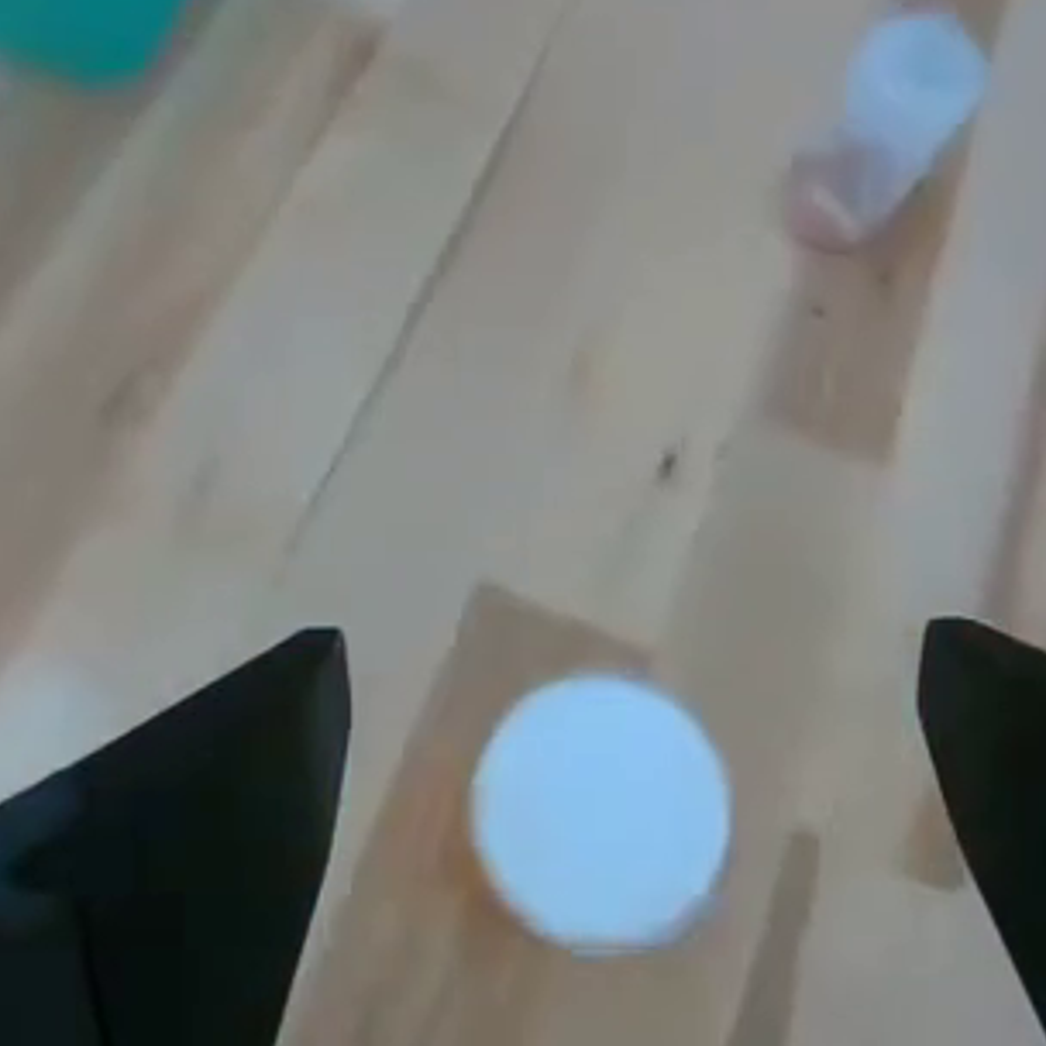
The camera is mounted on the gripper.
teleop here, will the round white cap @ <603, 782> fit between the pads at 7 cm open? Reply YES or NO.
YES
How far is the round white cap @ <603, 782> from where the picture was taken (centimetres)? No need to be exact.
Depth: 19 cm.
